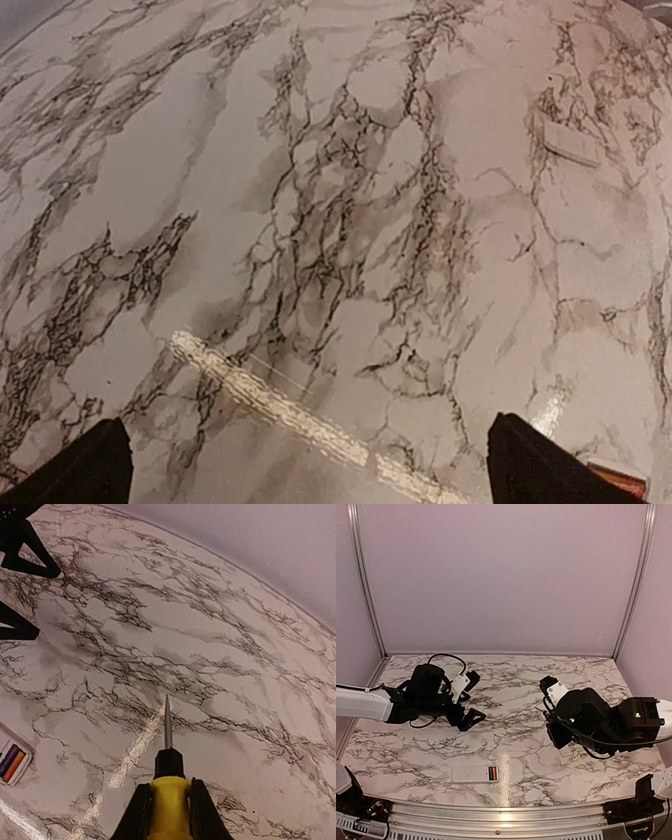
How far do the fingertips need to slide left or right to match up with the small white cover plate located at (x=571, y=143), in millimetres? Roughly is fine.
right by 203 mm

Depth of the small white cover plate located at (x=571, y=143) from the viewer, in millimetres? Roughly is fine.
approximately 290 mm

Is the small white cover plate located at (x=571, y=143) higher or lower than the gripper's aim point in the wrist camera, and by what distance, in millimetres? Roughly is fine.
up by 23 mm

